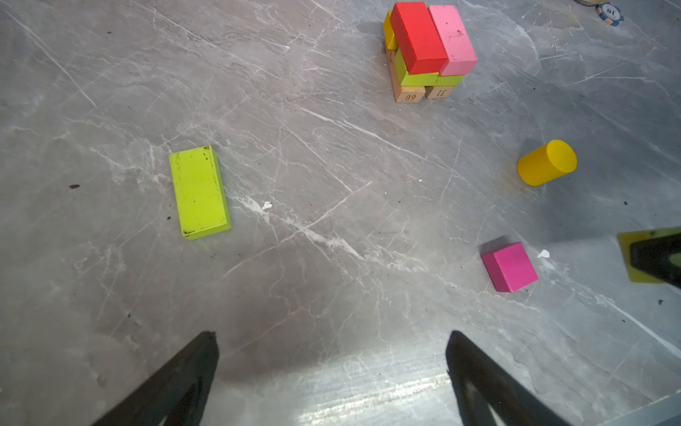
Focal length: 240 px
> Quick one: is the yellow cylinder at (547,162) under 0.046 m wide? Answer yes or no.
Yes.
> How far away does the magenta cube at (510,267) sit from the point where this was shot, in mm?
191 mm.
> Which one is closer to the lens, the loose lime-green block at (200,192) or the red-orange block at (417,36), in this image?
The loose lime-green block.
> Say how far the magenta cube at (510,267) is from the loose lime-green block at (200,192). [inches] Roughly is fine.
10 in.
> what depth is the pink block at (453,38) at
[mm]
209 mm.
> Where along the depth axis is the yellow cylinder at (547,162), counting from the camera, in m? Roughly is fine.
0.21 m.
